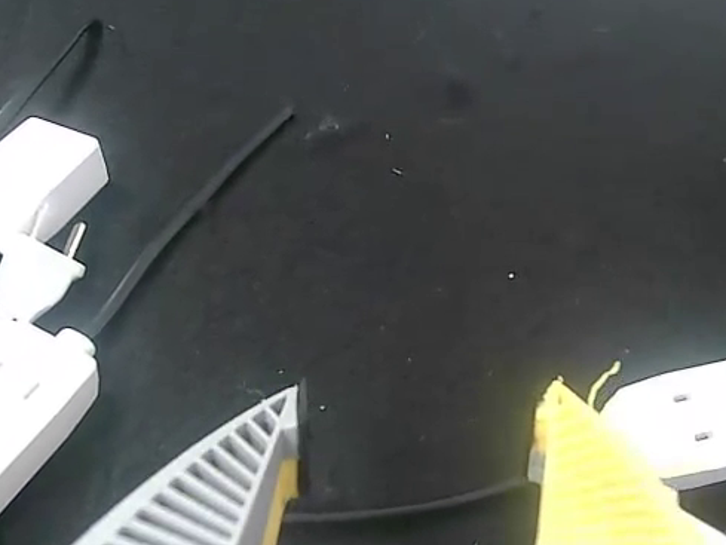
Work out how far the loose plug @ <36, 278> is from the camera's viewpoint.
=> 20.6 centimetres
What's the straight distance from the socket @ <707, 422> over to the loose plug @ <36, 278>?
=> 19.8 centimetres
By what amount is the spot at pixel <309, 86> deeper than the socket @ <707, 422>?
=> 10.7 centimetres
